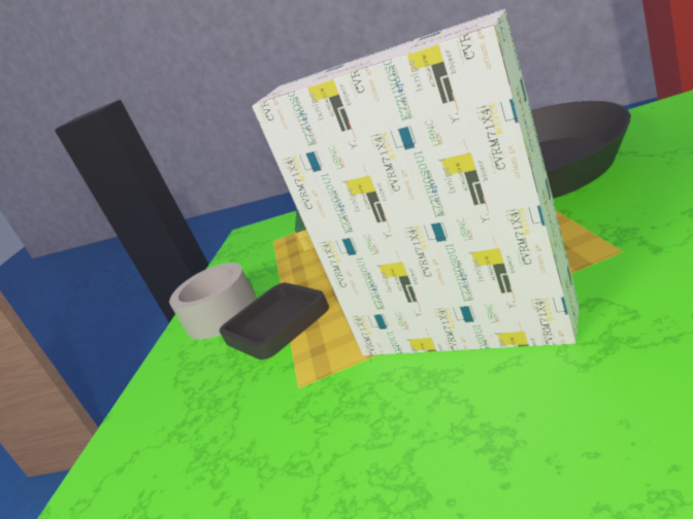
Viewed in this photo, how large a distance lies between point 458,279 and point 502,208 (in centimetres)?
7.6

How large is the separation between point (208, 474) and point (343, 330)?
201 mm

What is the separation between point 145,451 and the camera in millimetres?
574

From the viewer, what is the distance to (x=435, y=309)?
519 millimetres

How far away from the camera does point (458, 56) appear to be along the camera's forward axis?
399mm

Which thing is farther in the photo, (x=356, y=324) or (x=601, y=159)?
(x=601, y=159)

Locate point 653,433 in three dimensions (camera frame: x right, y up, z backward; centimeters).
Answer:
(19.6, -11.1, -39.3)

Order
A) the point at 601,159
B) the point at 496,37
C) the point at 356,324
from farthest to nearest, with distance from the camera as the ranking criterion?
the point at 601,159, the point at 356,324, the point at 496,37

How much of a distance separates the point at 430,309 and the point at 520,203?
12.8 centimetres

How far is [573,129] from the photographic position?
84.3cm

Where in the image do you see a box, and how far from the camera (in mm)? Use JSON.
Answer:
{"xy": [428, 194], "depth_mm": 462}

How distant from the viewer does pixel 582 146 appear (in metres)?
0.81

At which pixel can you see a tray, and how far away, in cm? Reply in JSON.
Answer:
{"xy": [272, 317], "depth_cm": 70.9}

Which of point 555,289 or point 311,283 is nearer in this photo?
point 555,289

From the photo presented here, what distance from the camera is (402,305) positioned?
1.738ft

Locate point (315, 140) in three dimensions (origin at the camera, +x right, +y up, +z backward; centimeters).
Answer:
(-2.5, 9.3, -47.1)

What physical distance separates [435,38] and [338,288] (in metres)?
0.23

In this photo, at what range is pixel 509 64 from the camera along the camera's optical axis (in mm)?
410

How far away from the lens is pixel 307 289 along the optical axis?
70.3 cm
